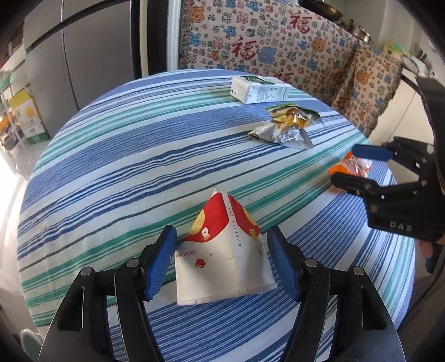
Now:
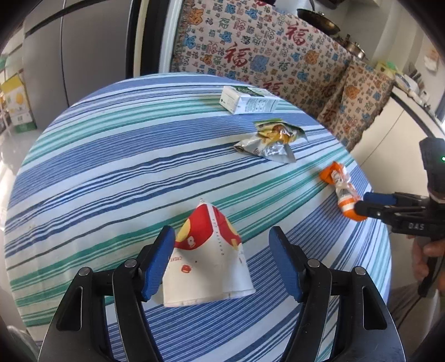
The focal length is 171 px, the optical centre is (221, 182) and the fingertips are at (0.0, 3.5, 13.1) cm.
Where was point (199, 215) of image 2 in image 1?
[213, 205]
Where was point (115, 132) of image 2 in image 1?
[125, 130]
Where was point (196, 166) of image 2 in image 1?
[209, 157]
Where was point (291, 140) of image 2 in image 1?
[306, 124]
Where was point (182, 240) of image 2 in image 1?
[196, 232]
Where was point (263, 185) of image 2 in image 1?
[280, 173]
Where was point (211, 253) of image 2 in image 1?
[227, 244]
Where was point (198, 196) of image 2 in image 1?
[212, 186]
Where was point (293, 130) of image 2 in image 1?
[308, 114]
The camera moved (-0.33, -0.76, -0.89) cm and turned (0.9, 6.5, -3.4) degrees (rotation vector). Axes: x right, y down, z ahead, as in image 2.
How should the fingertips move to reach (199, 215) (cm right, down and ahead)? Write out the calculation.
In image 1: (213, 205)
Lens distortion: small
Corrected for the turn = (213, 205) rotated by (-0.9, -6.5, 3.4) degrees = (192, 207)
Shift in y = 207 − 215 = -8 px, too small to triangulate
Depth by eye ≈ 12.3 cm
Right of the camera = (x − centre x) × depth ÷ focal length = (199 − 221) × 12.3 ÷ 171 = -1.6 cm
Down from the camera = (y − centre y) × depth ÷ focal length = (215 − 182) × 12.3 ÷ 171 = 2.4 cm
From the fingertips = (right, down, depth) − fingertips = (-1.6, 2.4, 12.3) − (0.0, 3.5, 13.1) = (-1.6, -1.1, -0.8) cm
Is that point where the fingertips would close? maybe
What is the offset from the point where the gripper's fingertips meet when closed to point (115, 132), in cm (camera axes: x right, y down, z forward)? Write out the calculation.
In image 1: (125, 130)
Lens distortion: too large to triangulate
Depth by eye ≈ 18.1 cm
Right of the camera ≈ -13.4 cm
Down from the camera ≈ -6.4 cm
From the fingertips = (right, down, depth) − fingertips = (-13.4, -6.4, 18.1) − (0.0, 3.5, 13.1) = (-13.4, -9.9, 5.0) cm
Is that point where the fingertips would close? no
